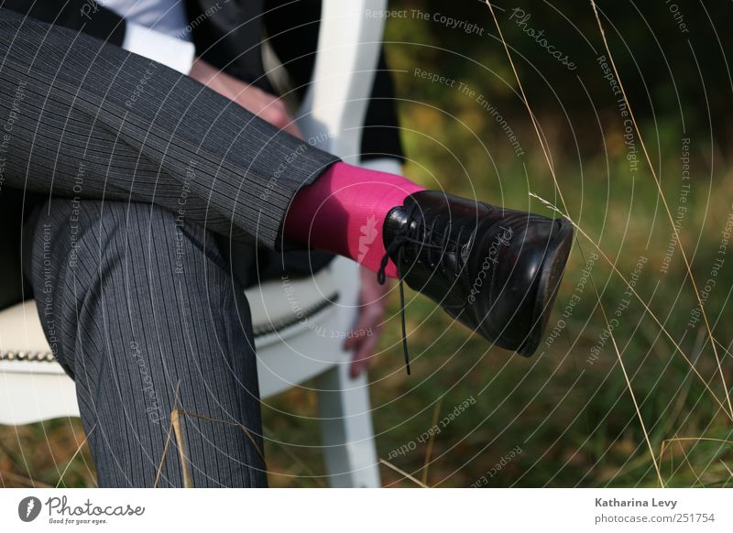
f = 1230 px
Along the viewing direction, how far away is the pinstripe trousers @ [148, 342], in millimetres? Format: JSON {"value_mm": 932}
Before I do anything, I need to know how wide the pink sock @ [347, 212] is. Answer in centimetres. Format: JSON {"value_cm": 8.7}
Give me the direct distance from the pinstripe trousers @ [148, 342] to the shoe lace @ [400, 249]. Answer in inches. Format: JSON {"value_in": 8.7}
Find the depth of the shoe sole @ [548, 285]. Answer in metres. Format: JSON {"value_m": 0.944}
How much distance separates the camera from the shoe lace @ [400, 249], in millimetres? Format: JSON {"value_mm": 1008}
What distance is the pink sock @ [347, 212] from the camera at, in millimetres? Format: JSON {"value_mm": 1010}
